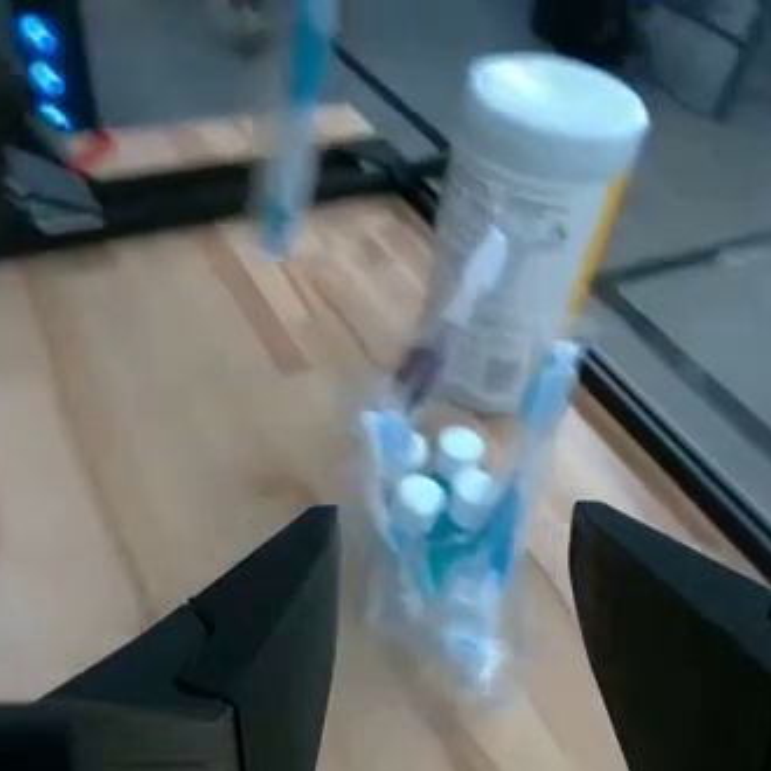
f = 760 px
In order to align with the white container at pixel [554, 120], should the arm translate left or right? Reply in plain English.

Right!

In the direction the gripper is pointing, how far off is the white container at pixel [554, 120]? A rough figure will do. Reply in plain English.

346mm in the pointing direction.

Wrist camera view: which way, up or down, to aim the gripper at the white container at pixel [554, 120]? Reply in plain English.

Up in the wrist-cam view.

